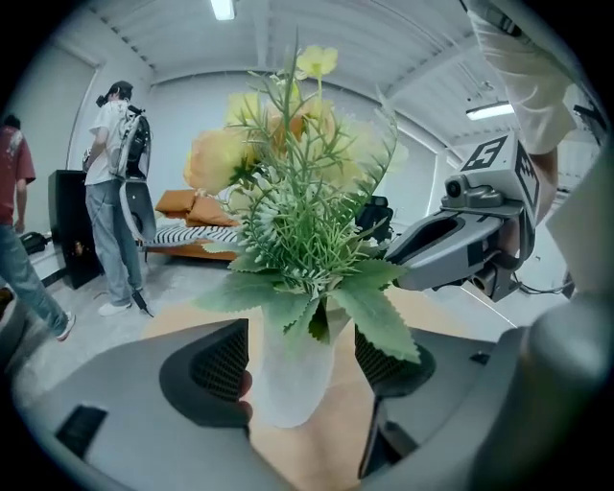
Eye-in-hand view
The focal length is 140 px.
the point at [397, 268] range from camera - 0.10 m
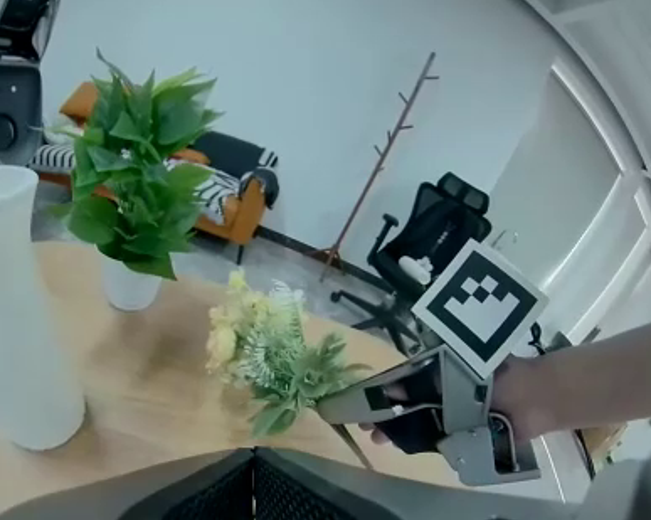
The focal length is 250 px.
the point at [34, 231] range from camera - 0.84 m
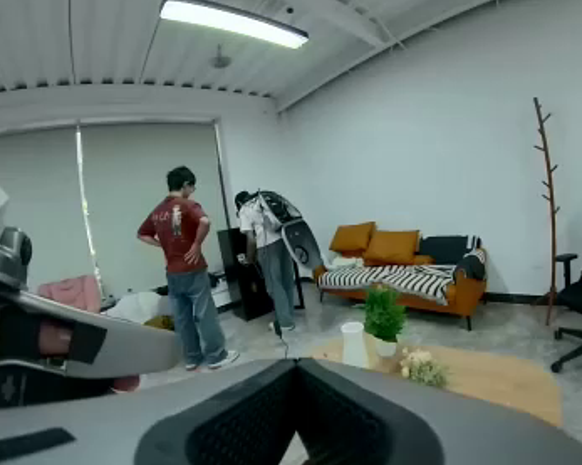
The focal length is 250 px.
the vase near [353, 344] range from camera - 0.81 m
